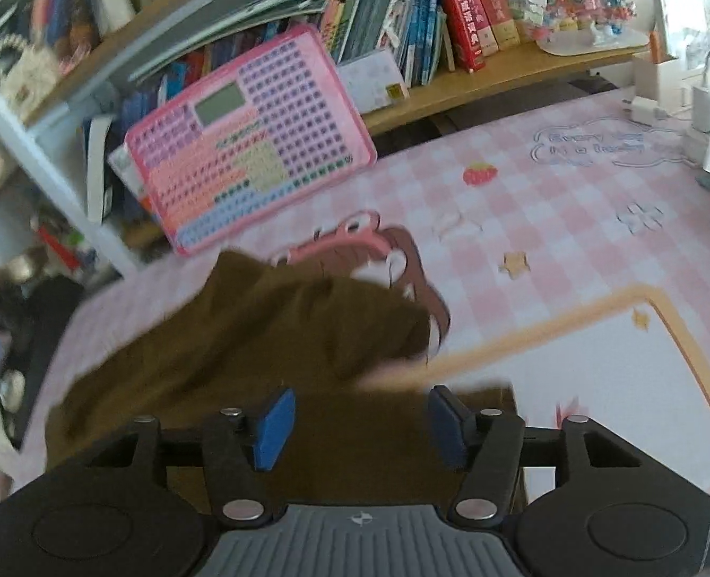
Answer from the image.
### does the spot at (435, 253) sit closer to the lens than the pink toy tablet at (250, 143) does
yep

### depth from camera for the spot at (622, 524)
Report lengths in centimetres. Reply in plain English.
The camera sees the spot at (622, 524) at a depth of 4.4 cm.

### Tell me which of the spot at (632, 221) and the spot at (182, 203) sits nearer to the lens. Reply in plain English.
Looking at the spot at (632, 221) and the spot at (182, 203), the camera sits closer to the spot at (632, 221).

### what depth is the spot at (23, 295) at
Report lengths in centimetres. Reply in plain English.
The z-distance from the camera to the spot at (23, 295) is 63.9 cm.

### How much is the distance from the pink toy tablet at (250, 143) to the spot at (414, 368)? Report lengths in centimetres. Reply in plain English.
The actual distance between the pink toy tablet at (250, 143) and the spot at (414, 368) is close to 36.8 cm.

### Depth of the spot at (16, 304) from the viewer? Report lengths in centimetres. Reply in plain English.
The photo places the spot at (16, 304) at a depth of 58.8 cm.

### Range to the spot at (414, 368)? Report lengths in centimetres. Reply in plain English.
The spot at (414, 368) lies at roughly 27.7 cm from the camera.

